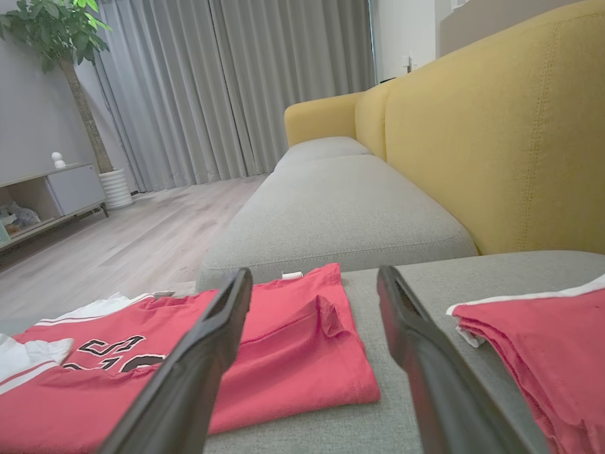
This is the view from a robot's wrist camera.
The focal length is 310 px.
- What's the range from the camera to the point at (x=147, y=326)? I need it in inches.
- roughly 13.3 in
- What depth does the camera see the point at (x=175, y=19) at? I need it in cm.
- roughly 327.3 cm
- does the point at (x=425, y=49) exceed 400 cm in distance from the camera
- no
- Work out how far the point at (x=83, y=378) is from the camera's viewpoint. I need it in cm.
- roughly 25.7 cm
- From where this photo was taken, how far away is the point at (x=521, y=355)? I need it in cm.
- roughly 17.4 cm
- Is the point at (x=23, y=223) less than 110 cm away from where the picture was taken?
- no
